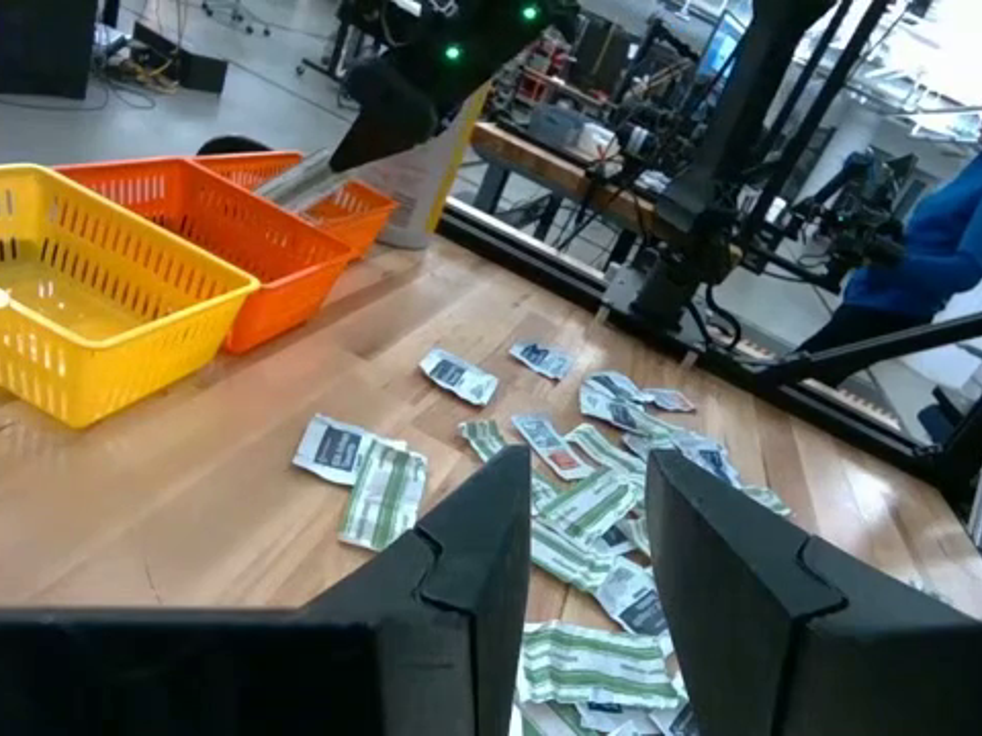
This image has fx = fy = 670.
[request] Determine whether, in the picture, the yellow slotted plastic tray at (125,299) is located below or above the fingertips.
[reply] In the picture, the yellow slotted plastic tray at (125,299) is above the fingertips.
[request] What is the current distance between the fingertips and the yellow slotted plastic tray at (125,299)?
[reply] Something like 370 millimeters.
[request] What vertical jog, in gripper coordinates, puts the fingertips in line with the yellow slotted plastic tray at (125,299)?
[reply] Go 33 millimeters down.
